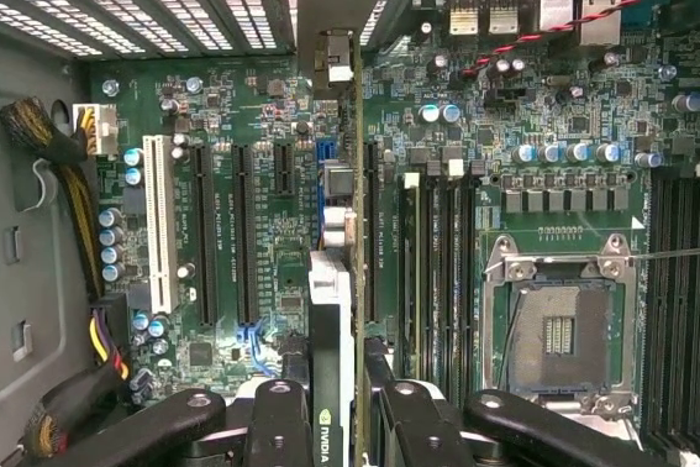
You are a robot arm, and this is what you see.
How far should the jaws open to grab the empty CPU socket in centimeters? No need to be exact. Answer in JSON. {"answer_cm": 8}
How far back from the lens is the empty CPU socket in centimeters? No need to be exact. Answer in JSON. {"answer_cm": 25}
Distance of the green motherboard at (x=230, y=122) relative to the empty CPU socket at (x=554, y=328) in centimeters? No need to be exact. Answer in JSON. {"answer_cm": 19}
